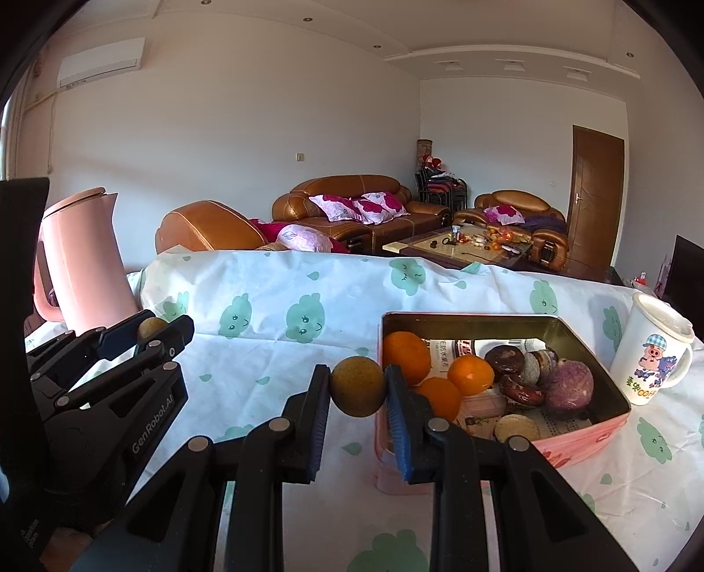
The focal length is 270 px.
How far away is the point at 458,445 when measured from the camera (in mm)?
64

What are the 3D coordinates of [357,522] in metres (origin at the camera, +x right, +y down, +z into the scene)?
(0.001, 0.128, 0.120)

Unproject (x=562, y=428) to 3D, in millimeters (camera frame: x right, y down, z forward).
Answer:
(172, 104, 157)

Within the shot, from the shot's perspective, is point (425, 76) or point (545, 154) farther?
point (425, 76)

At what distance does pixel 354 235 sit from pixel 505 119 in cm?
334.5

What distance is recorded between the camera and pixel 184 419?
179 millimetres

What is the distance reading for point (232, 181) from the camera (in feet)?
7.004

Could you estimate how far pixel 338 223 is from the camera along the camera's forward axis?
7.230 ft

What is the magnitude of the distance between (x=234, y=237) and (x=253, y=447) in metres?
1.206

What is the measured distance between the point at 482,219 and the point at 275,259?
3.365m

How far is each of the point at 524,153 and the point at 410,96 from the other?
2.055 metres

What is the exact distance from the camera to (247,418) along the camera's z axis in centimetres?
19.0

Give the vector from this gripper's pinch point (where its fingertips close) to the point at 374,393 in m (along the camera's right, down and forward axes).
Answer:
(0.007, 0.000, -0.024)

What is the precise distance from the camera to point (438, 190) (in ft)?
11.872

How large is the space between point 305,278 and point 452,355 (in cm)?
18.8

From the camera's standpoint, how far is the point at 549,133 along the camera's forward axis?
2.623 m

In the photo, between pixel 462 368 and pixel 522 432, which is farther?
pixel 462 368

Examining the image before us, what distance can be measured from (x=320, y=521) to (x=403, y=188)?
3.965 metres

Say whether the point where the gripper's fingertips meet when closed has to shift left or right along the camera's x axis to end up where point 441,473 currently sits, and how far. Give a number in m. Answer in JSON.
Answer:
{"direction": "right", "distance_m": 0.021}

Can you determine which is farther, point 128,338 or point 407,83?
point 407,83

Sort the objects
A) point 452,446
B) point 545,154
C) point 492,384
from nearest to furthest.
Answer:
1. point 452,446
2. point 492,384
3. point 545,154

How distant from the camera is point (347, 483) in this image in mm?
145

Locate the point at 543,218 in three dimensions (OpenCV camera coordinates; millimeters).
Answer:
(2410, -1081, 2737)

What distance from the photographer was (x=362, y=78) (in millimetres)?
2700

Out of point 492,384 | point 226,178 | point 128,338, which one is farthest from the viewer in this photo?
point 226,178

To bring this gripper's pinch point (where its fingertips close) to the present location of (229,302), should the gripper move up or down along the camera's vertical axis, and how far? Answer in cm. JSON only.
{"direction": "up", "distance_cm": 3.8}

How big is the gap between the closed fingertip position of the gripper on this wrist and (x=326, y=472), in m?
0.081
